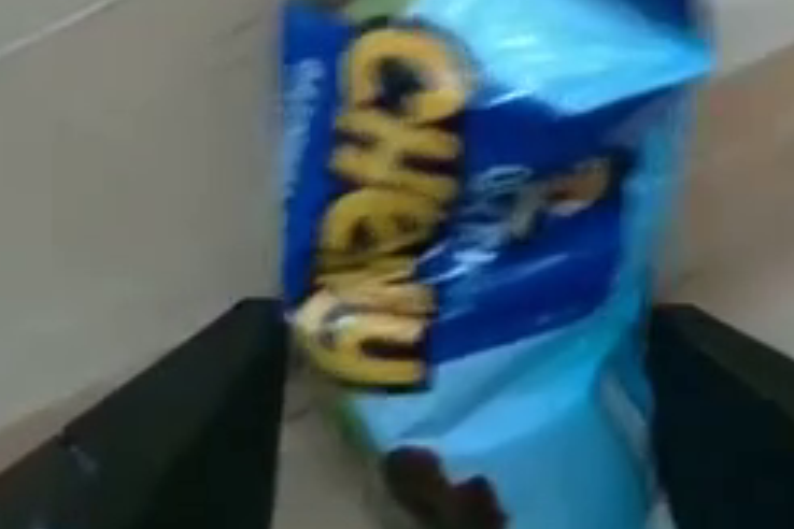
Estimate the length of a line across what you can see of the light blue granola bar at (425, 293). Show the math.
Physical size ≈ 3.4 cm
Edges: (282, 305), (655, 275)
Size in pixels = √((655 − 282)² + (305 − 275)²) = 374 px
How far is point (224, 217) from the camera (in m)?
0.10
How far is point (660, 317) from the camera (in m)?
0.10
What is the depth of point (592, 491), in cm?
10.1
